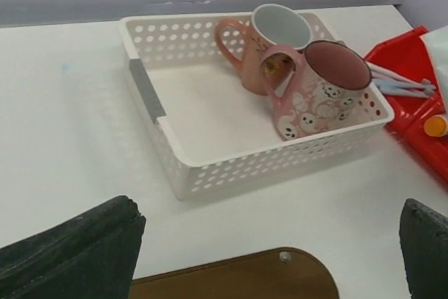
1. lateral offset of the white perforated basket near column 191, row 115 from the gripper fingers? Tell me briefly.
About 11.1 centimetres to the left.
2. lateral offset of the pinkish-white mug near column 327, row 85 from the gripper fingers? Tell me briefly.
About 5.3 centimetres to the right.
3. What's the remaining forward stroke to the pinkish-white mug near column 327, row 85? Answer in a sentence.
It's 28.8 centimetres.
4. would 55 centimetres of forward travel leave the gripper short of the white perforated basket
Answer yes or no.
no
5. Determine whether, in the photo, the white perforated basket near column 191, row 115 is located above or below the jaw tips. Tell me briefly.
In the photo, the white perforated basket near column 191, row 115 is above the jaw tips.
